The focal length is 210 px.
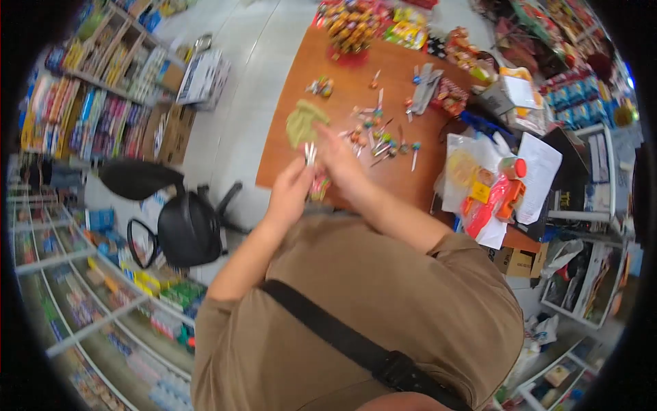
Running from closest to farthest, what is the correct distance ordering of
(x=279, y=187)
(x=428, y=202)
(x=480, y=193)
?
1. (x=279, y=187)
2. (x=480, y=193)
3. (x=428, y=202)

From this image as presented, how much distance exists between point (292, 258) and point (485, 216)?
0.513 m

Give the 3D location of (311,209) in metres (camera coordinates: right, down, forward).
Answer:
(-0.049, 0.038, 0.555)

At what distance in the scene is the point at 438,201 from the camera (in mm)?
557

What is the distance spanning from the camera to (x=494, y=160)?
1.537ft

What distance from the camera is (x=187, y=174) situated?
134.9 centimetres

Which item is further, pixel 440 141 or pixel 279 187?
pixel 440 141

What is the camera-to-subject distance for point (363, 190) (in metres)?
0.318

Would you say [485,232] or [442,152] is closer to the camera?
[485,232]

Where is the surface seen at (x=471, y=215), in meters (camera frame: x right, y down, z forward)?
(0.376, 0.053, 0.465)

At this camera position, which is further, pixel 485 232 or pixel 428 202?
pixel 428 202

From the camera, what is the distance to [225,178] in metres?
1.354

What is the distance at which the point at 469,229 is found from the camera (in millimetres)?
458

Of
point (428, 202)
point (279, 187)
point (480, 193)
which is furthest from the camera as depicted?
point (428, 202)

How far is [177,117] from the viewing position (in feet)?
3.782

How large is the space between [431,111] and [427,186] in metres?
0.232

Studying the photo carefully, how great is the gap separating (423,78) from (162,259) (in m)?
1.941

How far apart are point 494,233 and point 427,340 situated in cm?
52.4

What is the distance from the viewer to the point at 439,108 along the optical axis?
54.3 centimetres

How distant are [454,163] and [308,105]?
1.360ft

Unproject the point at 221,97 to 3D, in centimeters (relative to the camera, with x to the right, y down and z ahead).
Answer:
(-84.2, -76.2, 135.4)

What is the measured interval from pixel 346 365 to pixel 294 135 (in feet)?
1.741

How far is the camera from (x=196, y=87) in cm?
117.3
